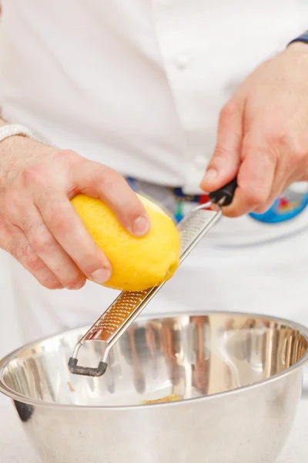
Input: Which one is farther, camera-wise: the lemon at column 131, row 248 or the surface at column 18, row 107?
Output: surface at column 18, row 107
Input: Depth to the surface at column 189, row 300, please. (Unit: centimetres) A rough figure will do. Leave out the unit.
Output: 106
Input: Based on this photo, what's the distance between the lemon at column 131, row 248 and the surface at column 214, row 40? (Unit: centimetres) A rough figure will do. Leave out the unit.
Output: 29
Input: Quick one: depth of the surface at column 214, row 40? (Unit: centimetres) A rough figure will do. Leave out the unit.
Output: 94
